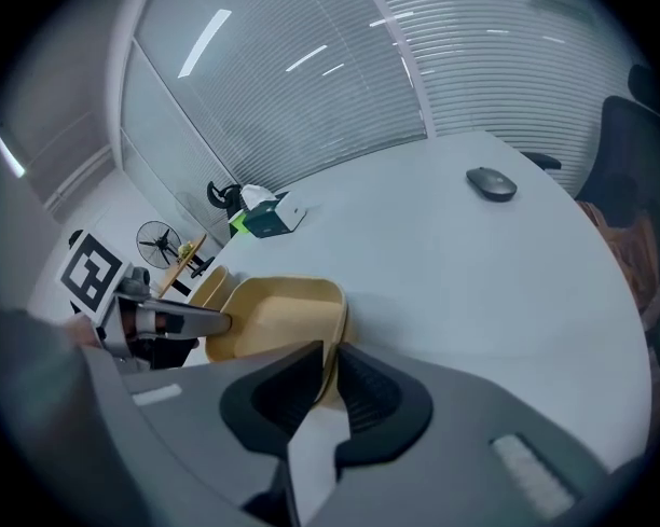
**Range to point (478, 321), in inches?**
4.2 in

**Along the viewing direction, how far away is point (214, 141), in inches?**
27.7 in

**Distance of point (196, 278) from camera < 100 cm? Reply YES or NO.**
NO

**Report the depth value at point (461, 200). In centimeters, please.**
20.0 cm

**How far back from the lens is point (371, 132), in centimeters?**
50.6 cm

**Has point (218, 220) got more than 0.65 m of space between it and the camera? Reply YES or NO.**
YES

